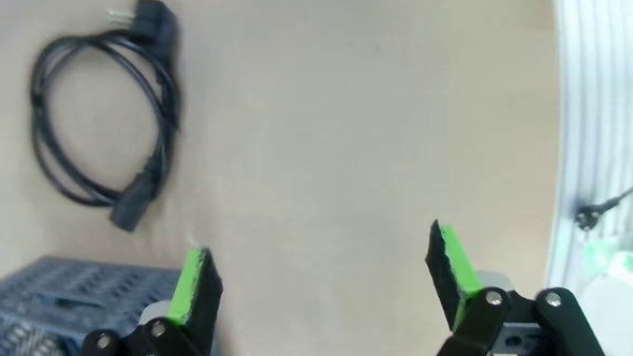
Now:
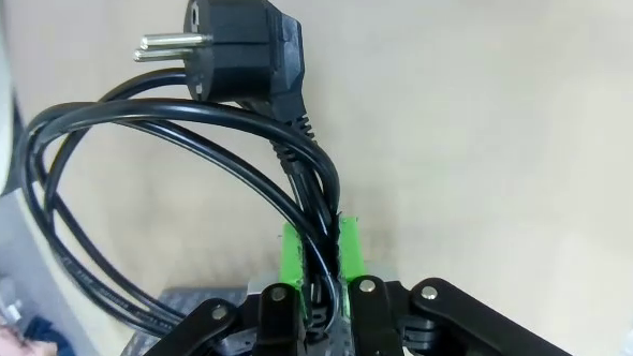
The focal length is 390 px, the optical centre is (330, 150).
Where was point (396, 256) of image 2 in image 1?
[218, 248]
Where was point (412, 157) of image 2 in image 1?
[226, 148]
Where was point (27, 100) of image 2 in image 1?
out of view
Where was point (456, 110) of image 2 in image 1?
[264, 108]
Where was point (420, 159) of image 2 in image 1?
[232, 151]
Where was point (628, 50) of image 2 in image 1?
[454, 57]
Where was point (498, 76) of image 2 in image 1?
[303, 78]
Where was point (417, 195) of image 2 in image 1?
[232, 186]
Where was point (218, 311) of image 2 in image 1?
on the gripper
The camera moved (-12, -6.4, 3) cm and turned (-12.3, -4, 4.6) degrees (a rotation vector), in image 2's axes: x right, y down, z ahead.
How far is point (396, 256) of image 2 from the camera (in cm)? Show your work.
Match in image 1: (218, 248)
Lens distortion: too large to triangulate
Estimated depth: about 29.8 cm
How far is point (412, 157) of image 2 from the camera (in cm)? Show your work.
Match in image 1: (226, 148)
Lens distortion: small
Corrected for the turn = (226, 148) rotated by (12.3, 4, -4.6) degrees = (250, 71)
Parallax in x = 250 - 412 = -162 px
Pixels from centre = 250 - 330 = -80 px
Depth = (focal length * move right - pixels from centre * move ahead) / parallax = (390 * (-12) - (-80) * 3) / (-162) = (-4680 - (-240)) / (-162) = -4440 / (-162) = 27.4 cm
